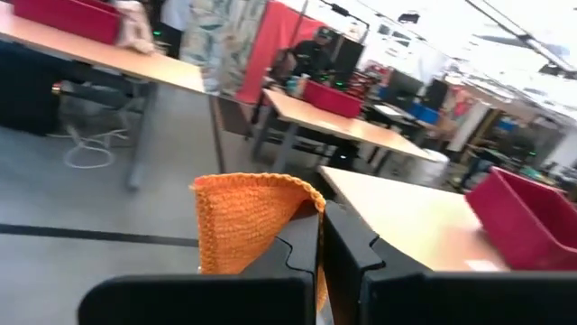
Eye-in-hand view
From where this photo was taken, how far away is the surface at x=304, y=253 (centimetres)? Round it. 7
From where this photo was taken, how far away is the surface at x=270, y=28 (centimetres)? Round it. 514
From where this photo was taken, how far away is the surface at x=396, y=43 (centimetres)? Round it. 532
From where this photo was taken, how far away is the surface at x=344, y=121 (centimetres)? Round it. 318
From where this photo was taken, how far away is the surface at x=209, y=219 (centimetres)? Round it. 11
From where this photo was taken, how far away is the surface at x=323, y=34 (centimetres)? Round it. 362
